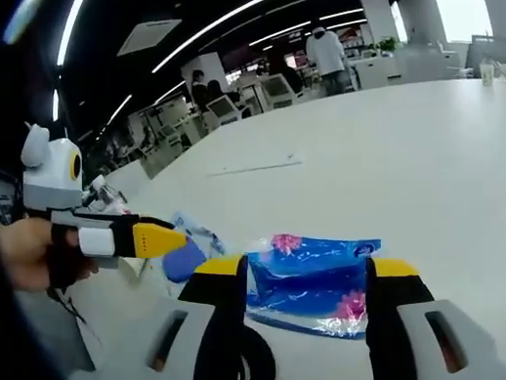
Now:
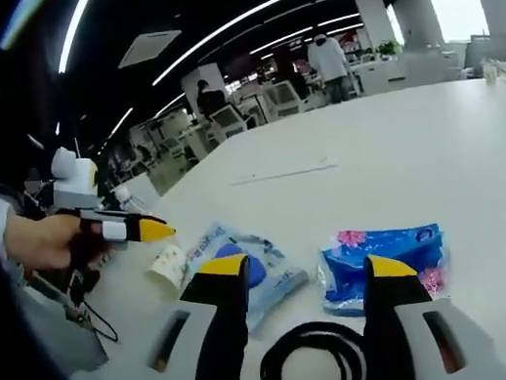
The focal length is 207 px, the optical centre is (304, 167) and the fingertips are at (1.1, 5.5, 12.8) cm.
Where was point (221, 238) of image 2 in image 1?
[179, 229]
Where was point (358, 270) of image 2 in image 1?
[281, 278]
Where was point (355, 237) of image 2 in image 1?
[290, 243]
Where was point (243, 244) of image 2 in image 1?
[197, 237]
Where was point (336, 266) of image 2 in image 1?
[258, 271]
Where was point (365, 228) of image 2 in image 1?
[307, 233]
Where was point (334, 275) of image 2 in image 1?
[256, 281]
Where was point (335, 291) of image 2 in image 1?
[256, 296]
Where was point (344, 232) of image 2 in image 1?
[279, 236]
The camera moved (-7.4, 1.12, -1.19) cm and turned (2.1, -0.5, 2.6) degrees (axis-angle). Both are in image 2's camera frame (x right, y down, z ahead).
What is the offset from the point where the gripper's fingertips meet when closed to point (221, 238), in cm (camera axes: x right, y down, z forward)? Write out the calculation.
In image 1: (179, 229)
Lens distortion: too large to triangulate
Estimated depth ≈ 32.8 cm
Right of the camera ≈ -14.7 cm
Down from the camera ≈ 12.7 cm
From the fingertips = (right, down, depth) - fingertips = (-14.7, 12.7, 32.8) - (1.1, 5.5, 12.8) = (-15.8, 7.2, 20.0) cm
Between the fingers? no
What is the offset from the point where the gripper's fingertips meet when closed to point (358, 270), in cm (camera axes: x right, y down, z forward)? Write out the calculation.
In image 1: (281, 278)
Lens distortion: too large to triangulate
Estimated depth ≈ 18.8 cm
Right of the camera ≈ 5.5 cm
Down from the camera ≈ 10.6 cm
From the fingertips = (right, down, depth) - fingertips = (5.5, 10.6, 18.8) - (1.1, 5.5, 12.8) = (4.4, 5.1, 6.0) cm
Between the fingers? no
